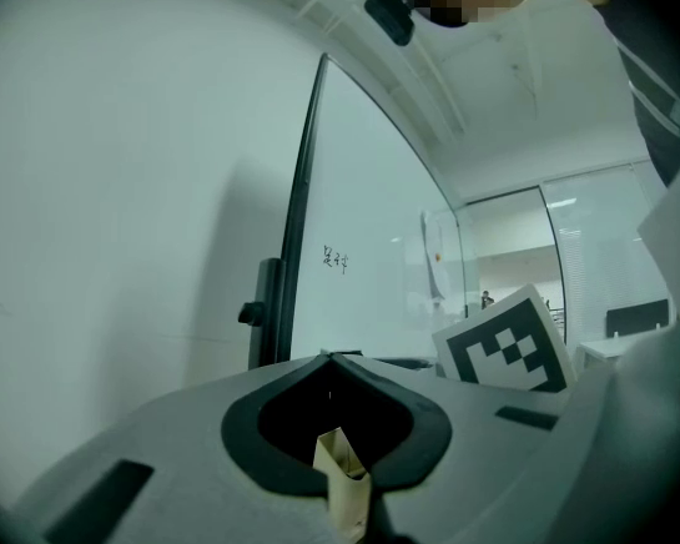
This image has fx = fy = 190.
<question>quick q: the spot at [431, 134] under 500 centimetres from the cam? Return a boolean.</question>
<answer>true</answer>
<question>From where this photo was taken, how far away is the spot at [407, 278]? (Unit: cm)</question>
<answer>42.8</answer>
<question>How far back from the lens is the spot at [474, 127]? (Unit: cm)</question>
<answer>188.7</answer>
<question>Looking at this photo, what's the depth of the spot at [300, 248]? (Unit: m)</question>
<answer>0.217</answer>
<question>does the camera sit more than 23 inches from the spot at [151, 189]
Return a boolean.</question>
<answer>false</answer>
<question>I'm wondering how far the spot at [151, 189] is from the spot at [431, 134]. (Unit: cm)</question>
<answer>312.1</answer>
